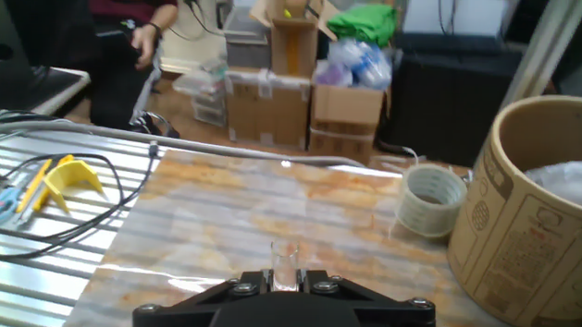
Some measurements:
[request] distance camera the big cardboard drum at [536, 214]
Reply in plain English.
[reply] Roughly 39.9 centimeters from the viewpoint.
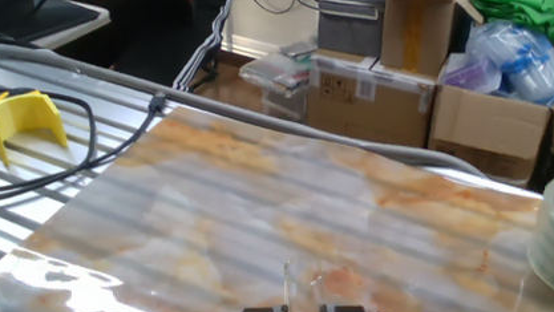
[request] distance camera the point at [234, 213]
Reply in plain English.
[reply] Roughly 55.6 centimeters from the viewpoint.
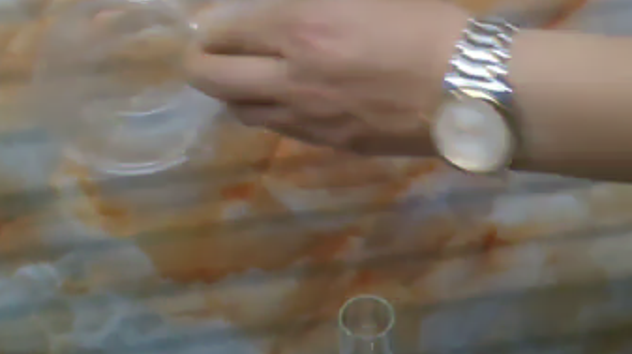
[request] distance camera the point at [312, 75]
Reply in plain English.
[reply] Roughly 39.0 centimeters from the viewpoint.
